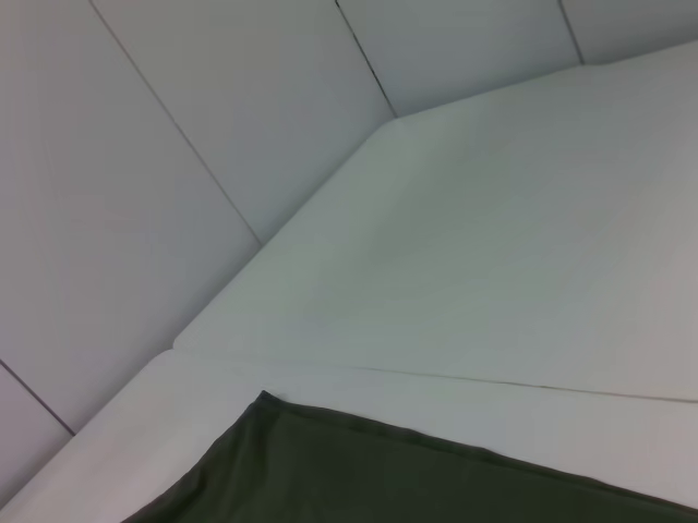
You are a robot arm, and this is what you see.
For this image, determine the depth of the surface at (72, 85).
about 0.854 m
Find the distance between the surface at (184, 28) and the camera.
about 0.960 m
Is the surface at (596, 429) farther from the camera than the surface at (392, 401), or is it the other way around?
the surface at (392, 401)
How much distance separates the camera from the surface at (520, 161)?
about 0.807 m
Give me the range from the camera to the surface at (79, 396).
about 0.870 m
